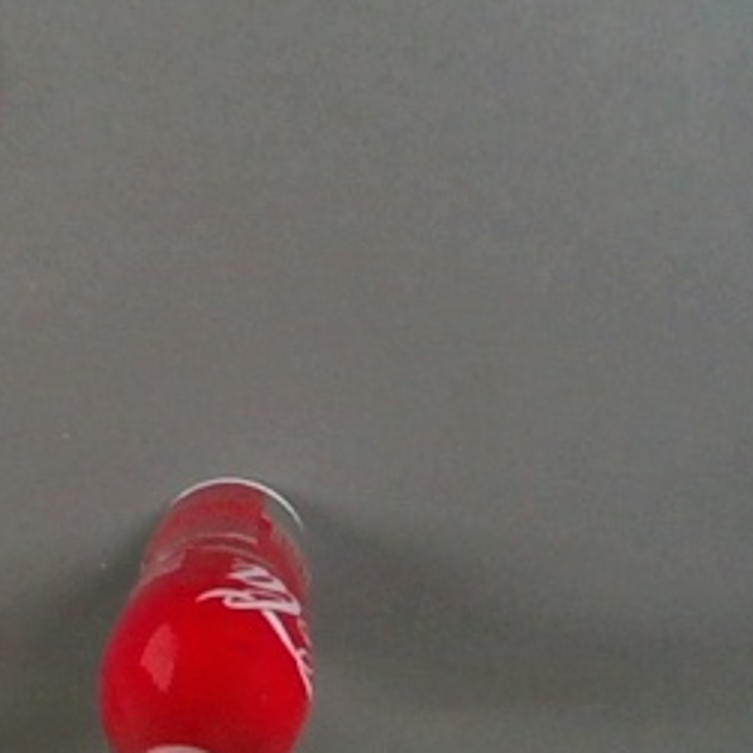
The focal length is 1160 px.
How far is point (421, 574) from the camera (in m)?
0.383
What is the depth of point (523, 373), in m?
0.370
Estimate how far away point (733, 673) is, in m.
0.387
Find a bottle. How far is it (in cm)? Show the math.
Position in the image: (205, 664)
Endpoints: (102, 703), (306, 706)
Apparent size = √((306 − 102)² + (706 − 703)²) = 204 px
Real size ≈ 4.8 cm
Depth = focal length × real size ÷ apparent size = 1160 × 4.8 ÷ 204 = 27.3 cm
